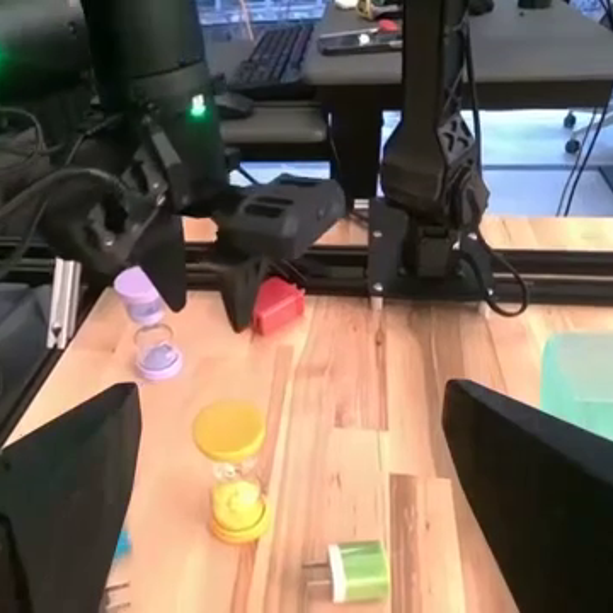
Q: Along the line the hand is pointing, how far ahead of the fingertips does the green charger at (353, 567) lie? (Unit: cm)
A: 15.8
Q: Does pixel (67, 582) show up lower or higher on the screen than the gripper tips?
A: lower
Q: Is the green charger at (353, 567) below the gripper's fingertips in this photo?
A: yes
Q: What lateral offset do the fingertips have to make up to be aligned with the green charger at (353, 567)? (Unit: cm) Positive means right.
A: +5.0
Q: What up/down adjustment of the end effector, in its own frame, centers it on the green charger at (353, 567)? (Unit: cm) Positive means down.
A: +20.6
